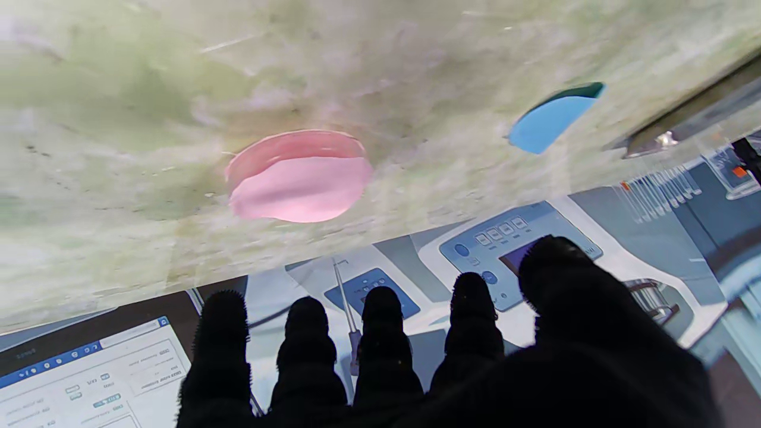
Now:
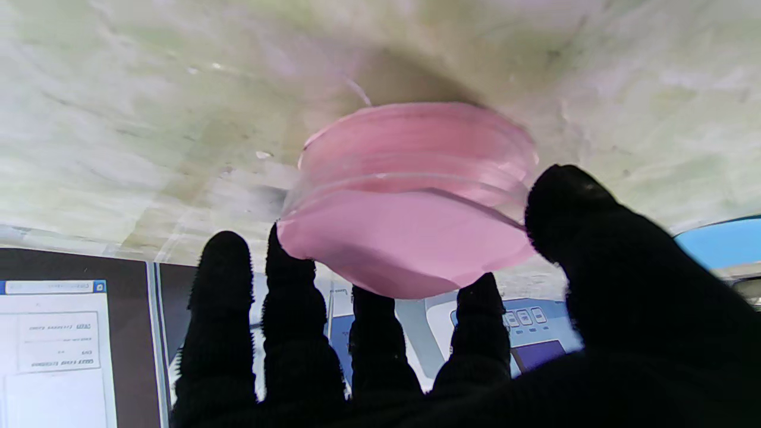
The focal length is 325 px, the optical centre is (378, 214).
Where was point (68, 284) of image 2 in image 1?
[141, 327]
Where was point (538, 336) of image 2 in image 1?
[523, 239]
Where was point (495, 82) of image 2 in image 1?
[285, 126]
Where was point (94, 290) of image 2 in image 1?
[160, 325]
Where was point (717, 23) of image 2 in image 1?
[346, 76]
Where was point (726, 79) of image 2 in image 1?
[385, 83]
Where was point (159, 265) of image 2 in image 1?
[196, 289]
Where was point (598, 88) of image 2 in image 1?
[333, 109]
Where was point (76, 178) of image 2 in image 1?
[121, 244]
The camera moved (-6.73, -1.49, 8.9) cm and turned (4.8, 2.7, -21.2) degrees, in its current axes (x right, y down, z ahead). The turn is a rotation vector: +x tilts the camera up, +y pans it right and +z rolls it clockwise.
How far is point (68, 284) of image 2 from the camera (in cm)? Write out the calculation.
In image 1: (141, 327)
Lens distortion: small
With the camera's turn undone = (141, 327) rotated by (-4.8, -2.7, 21.2) degrees = (79, 259)
Parallax in y = 259 - 284 = -25 px
Pixels from centre = 259 - 214 = 45 px
Depth = (focal length × move down - pixels from centre × move ahead) / parallax = (325 × (-1.49) - 45 × 8.9) / (-25) = (-484.25 - 400.5) / (-25) = -884.75 / (-25) = 35.4 cm
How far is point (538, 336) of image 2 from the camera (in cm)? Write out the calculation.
In image 1: (523, 239)
Lens distortion: small
With the camera's turn undone = (523, 239) rotated by (-4.8, -2.7, 21.2) degrees = (484, 313)
Parallax in x = 484 - 538 = -54 px
Pixels from centre = 484 - 378 = 106 px
Depth = (focal length × move right - pixels from centre × move ahead) / parallax = (325 × (-6.73) - 106 × 8.9) / (-54) = (-2187.25 - 943.4) / (-54) = -3130.65 / (-54) = 58.0 cm
